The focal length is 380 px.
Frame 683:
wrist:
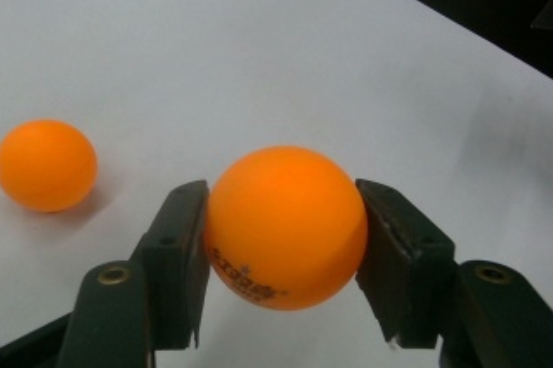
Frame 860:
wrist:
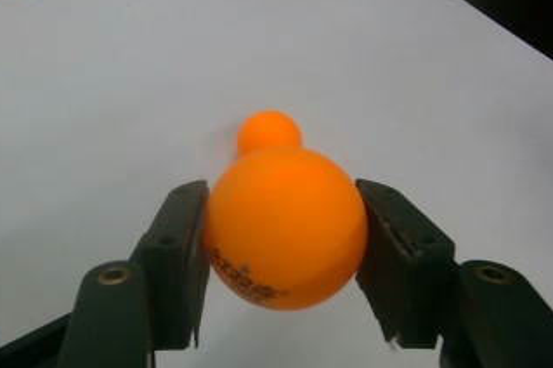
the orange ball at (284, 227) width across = 3.2 centimeters.
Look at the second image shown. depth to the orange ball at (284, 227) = 6.7 centimeters.
